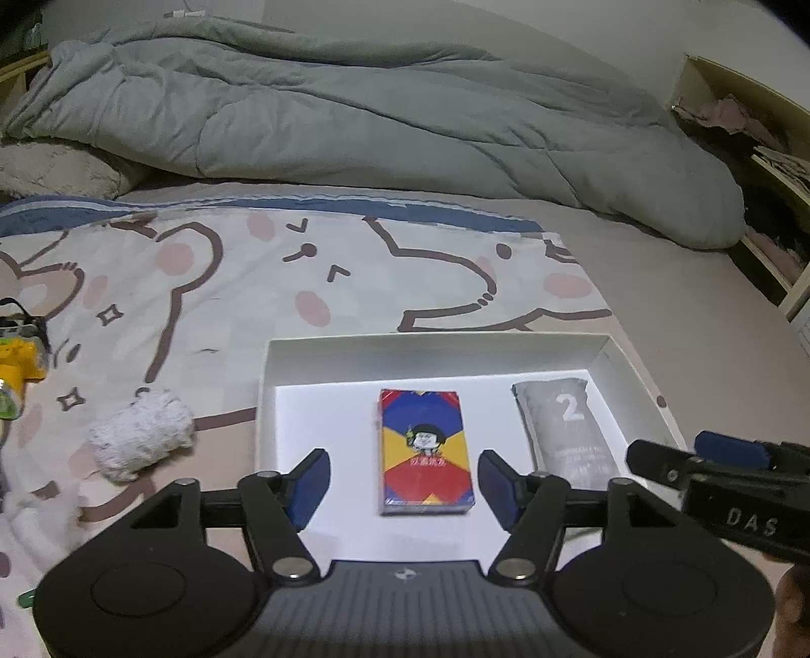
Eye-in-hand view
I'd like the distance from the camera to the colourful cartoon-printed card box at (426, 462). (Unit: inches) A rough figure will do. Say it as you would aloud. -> ten inches
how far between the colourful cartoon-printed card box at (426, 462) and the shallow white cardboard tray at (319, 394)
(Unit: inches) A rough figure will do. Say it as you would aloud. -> four inches
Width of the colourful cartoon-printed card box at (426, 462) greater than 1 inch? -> yep
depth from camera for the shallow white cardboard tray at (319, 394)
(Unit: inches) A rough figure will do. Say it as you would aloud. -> eleven inches
